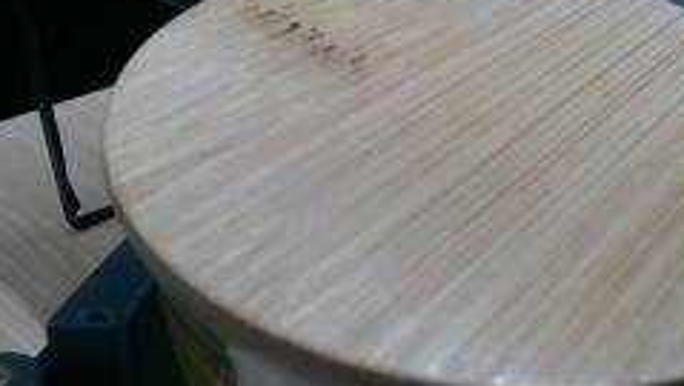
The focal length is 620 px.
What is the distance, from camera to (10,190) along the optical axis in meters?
0.501

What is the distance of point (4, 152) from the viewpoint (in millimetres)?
547

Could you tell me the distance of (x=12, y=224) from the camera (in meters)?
0.464

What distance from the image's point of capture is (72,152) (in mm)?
552

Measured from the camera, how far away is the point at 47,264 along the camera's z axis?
1.404 ft

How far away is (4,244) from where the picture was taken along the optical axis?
0.446 m

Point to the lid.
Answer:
(487, 167)

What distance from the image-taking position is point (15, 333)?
377 mm
